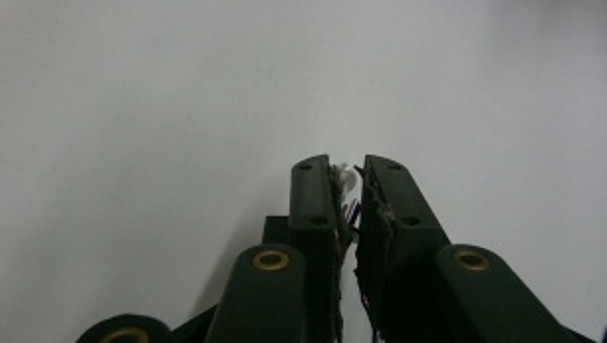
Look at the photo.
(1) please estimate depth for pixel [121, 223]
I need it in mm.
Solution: Depth: 119 millimetres.
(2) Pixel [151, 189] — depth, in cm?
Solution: 12.6 centimetres.
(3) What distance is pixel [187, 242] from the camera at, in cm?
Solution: It's 11.9 centimetres away.
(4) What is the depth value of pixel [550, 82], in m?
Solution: Roughly 0.169 metres.
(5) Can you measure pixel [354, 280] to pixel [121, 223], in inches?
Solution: Somewhere around 2.6 inches.
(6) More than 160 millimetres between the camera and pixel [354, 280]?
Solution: no
